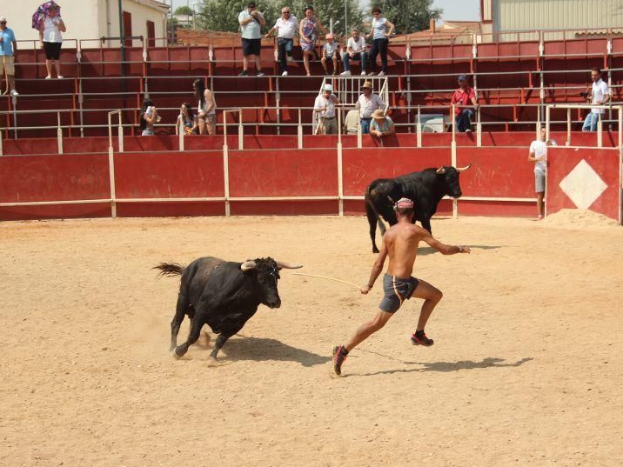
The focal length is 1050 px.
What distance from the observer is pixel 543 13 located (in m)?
45.0

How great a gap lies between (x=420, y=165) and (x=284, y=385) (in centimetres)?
1191

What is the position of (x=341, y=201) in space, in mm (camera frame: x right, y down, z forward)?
(590, -633, 20706)

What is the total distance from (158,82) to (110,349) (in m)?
17.7

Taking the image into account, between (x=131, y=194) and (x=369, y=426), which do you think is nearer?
(x=369, y=426)

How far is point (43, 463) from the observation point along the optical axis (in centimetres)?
708

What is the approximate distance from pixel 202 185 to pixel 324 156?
2503 millimetres

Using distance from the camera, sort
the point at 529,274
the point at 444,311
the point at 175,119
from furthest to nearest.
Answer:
the point at 175,119 → the point at 529,274 → the point at 444,311

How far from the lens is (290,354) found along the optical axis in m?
9.89

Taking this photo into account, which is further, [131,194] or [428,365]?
[131,194]

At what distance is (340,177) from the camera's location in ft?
67.9

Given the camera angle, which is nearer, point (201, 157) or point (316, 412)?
point (316, 412)

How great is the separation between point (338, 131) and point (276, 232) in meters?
3.88

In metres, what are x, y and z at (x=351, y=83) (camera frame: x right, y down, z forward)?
(0.98, -3.64, 25.51)

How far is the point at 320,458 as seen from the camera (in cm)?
703

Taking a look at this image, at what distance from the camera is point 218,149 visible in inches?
871

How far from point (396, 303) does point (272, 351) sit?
1.71 m

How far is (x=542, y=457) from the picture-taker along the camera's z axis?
22.6 feet

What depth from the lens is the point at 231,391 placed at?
870 cm

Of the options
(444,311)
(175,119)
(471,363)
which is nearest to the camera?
(471,363)

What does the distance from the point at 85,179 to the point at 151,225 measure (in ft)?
7.21

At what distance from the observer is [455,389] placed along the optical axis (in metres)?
8.55

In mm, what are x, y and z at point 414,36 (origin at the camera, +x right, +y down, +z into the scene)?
(5517, -10525, 56540)
